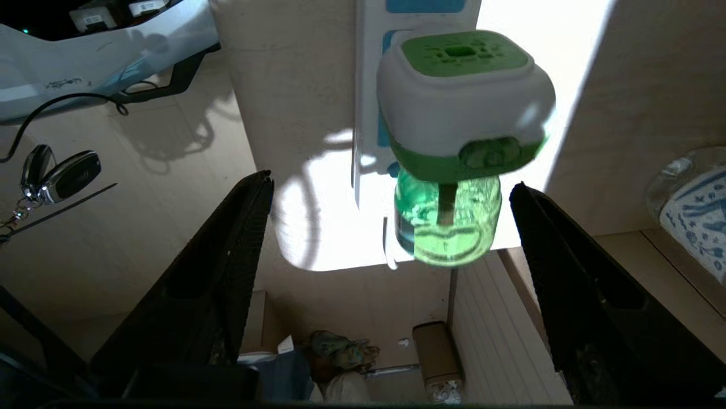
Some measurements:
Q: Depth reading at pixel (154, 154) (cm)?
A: 111.8cm
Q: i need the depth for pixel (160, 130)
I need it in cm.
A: 106.9cm
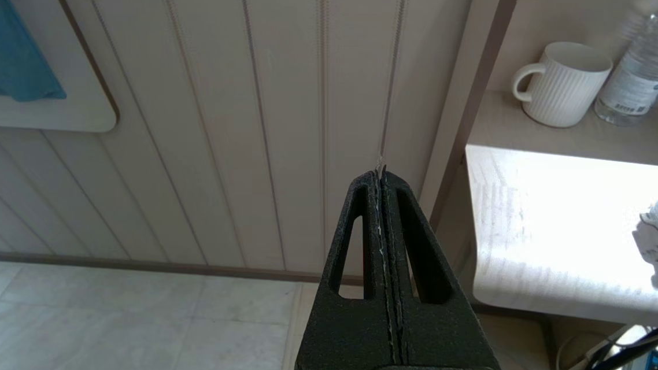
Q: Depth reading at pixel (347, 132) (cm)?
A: 74.4cm
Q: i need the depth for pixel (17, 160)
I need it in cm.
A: 94.9cm
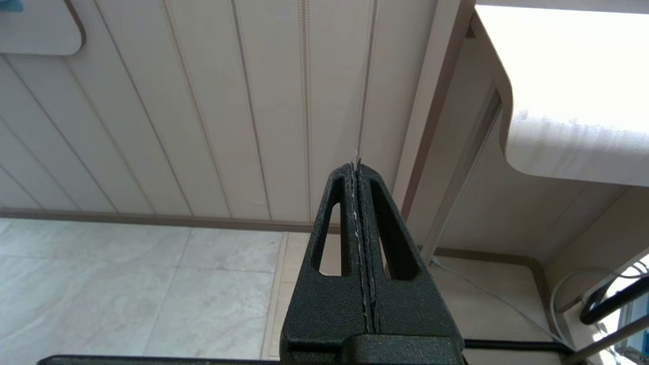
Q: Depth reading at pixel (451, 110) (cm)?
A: 65.1cm
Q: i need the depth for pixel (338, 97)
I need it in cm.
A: 67.3cm
